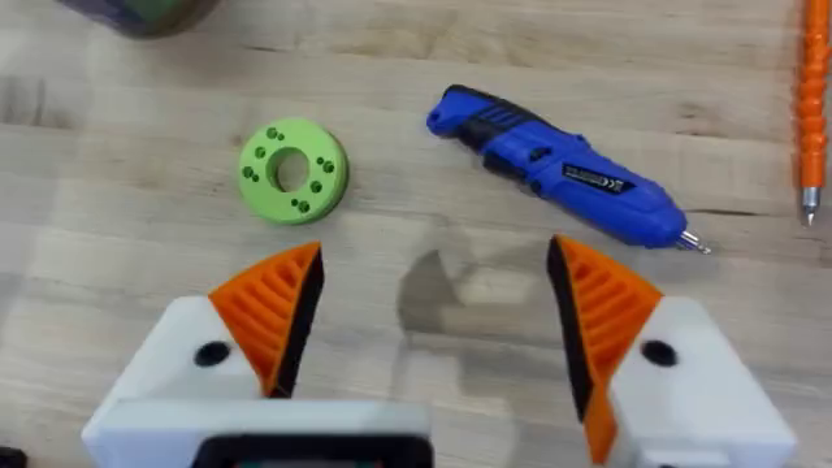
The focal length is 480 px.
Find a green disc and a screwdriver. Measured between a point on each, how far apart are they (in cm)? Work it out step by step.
Green disc: pixel (290, 135), depth ≈ 39.2 cm
Screwdriver: pixel (529, 151), depth ≈ 34.7 cm
Difference in the image plane ≈ 18.8 cm
Depth difference = 39.2 - 34.7 = 4.5 cm
Total distance = √(difference in the image plane² + depth difference²) = √(18.8² + 4.5²) = 19.3 cm
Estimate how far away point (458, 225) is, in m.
0.389
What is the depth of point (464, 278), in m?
0.384
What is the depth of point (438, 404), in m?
0.379
